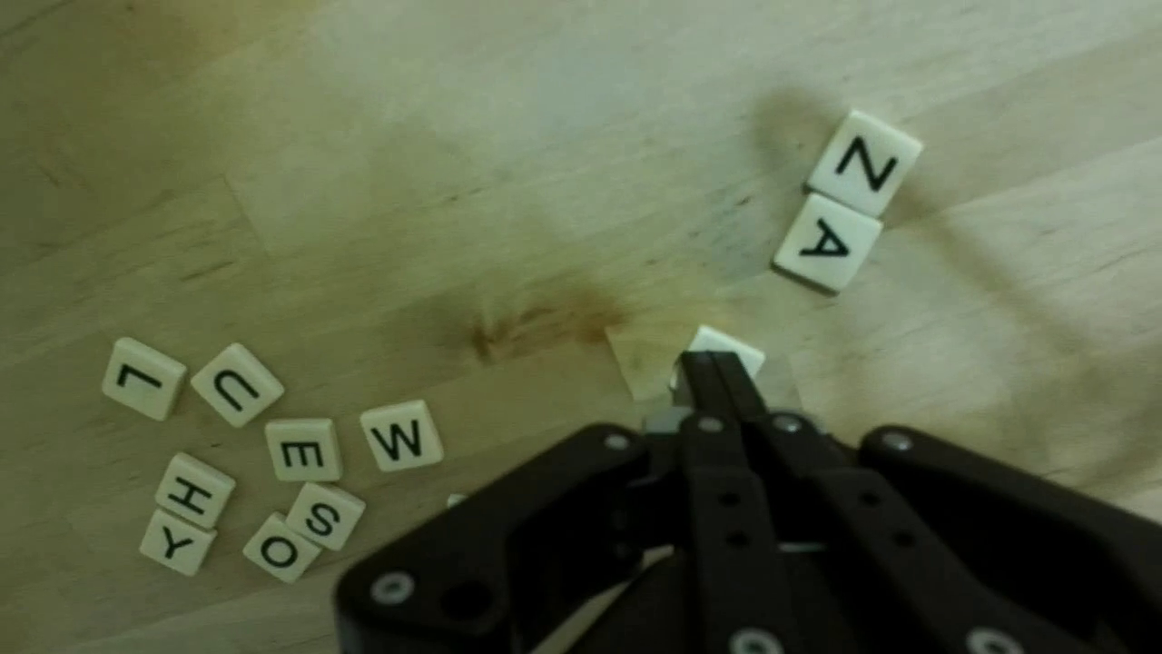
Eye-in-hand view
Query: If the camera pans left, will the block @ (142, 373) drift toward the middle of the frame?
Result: yes
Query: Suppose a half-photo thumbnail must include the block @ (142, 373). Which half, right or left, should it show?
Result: left
